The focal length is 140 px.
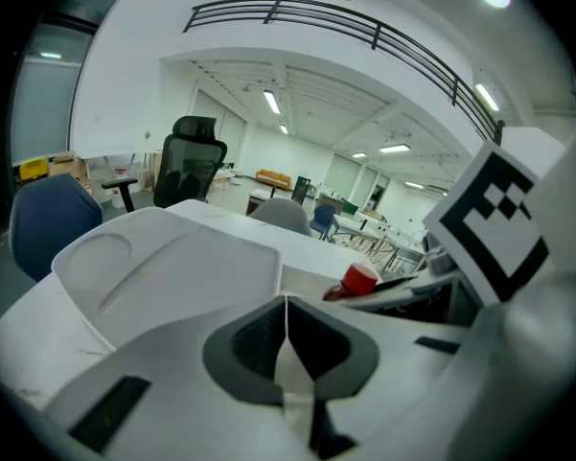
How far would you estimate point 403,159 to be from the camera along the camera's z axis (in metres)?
3.464

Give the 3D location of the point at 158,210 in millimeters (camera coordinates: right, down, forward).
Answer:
(-233, -35, 208)

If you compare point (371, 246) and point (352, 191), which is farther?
point (352, 191)

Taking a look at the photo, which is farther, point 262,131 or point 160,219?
point 262,131

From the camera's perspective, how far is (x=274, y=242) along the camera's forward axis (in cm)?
39.5

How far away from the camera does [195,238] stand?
198mm

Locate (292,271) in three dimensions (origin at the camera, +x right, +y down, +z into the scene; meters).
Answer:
(0.008, 0.071, 0.244)

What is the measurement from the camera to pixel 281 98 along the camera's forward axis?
2.671 metres

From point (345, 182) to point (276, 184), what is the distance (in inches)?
96.91

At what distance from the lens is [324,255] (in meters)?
0.421

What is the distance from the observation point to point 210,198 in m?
2.955

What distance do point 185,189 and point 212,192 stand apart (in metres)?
2.889

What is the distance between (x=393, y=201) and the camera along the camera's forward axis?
15.484 feet

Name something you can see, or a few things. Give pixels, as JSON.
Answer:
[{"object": "red cap", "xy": [360, 277]}]

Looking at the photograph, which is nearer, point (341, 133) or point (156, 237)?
point (156, 237)

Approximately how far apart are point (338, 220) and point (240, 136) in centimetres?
508.5

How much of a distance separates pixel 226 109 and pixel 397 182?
6269 mm

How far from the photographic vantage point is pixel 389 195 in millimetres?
4651
